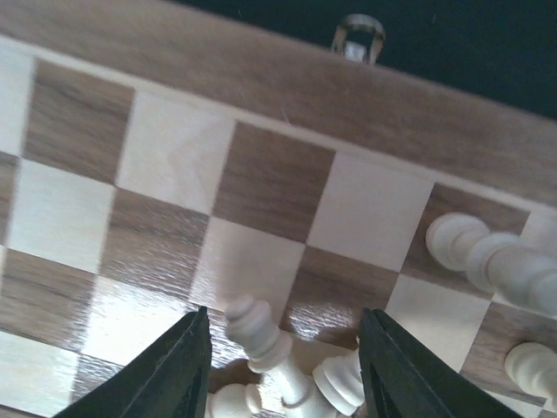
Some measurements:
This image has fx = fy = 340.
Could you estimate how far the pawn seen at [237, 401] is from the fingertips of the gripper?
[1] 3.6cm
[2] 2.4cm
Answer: 1
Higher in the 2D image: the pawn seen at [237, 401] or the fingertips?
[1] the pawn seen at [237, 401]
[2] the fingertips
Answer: 2
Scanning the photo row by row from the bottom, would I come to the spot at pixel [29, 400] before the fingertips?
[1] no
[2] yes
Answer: 2
